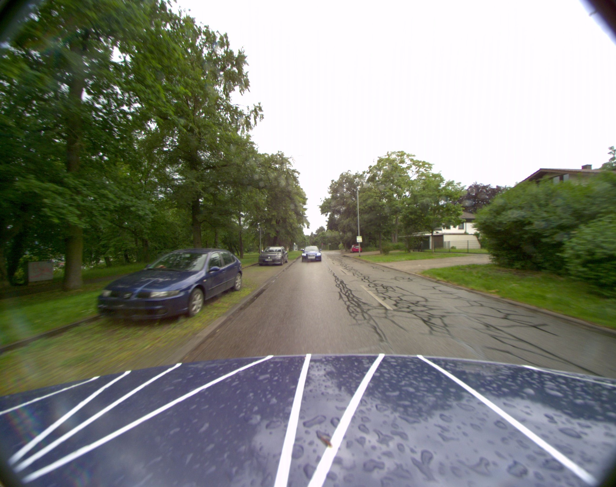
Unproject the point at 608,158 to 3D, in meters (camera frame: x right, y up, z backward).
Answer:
(45.48, 13.20, -32.89)

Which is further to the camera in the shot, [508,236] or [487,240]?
[487,240]

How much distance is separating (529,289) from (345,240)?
50.6 metres

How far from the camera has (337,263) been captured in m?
17.8

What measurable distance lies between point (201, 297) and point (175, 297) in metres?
0.85

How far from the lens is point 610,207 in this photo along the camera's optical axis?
21.0ft

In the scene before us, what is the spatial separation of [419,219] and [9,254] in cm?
3231

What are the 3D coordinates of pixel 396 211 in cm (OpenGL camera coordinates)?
(1006, 398, -2491)

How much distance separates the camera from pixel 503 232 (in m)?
9.28

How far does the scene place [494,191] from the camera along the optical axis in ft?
176

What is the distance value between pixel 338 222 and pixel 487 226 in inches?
1211

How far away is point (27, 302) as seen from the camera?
28.3ft

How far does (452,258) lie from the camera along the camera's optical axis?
18367mm

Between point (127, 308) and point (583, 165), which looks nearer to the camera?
point (127, 308)

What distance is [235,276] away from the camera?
6.89 metres

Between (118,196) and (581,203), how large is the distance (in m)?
16.8

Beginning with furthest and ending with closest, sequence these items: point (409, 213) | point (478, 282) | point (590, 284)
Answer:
point (409, 213), point (478, 282), point (590, 284)

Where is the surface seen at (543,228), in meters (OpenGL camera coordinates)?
(7.62, 0.56, -7.02)

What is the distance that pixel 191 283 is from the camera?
4.72 metres

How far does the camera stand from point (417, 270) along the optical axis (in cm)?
1280

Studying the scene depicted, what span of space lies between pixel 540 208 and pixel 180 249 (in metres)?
45.8

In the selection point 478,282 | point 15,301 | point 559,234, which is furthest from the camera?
point 15,301

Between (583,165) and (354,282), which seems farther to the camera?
(583,165)
